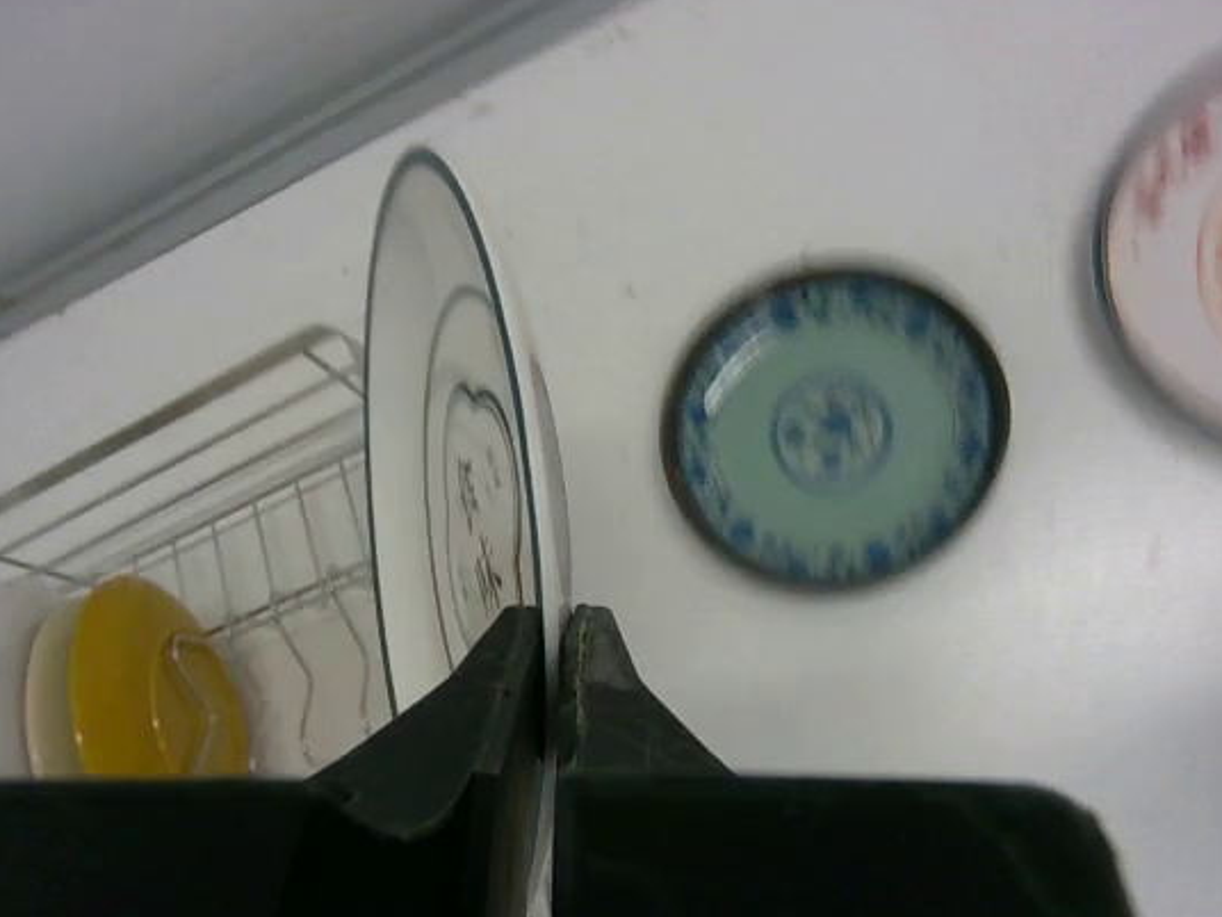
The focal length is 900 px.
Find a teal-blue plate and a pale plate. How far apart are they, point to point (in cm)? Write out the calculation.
Teal-blue plate: at (837, 409), depth ≈ 40.7 cm
Pale plate: at (1202, 226), depth ≈ 37.5 cm
Gap across the image ≈ 16.5 cm
Depth gap = 40.7 - 37.5 = 3.2 cm
Distance = sqrt(gap across the image^2 + depth gap^2) = sqrt(16.5^2 + 3.2^2) = 16.8 cm
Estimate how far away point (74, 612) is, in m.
0.40
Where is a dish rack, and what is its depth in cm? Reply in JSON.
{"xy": [229, 500], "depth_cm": 52.1}
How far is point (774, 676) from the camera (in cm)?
40.6
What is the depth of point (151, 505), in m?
0.54
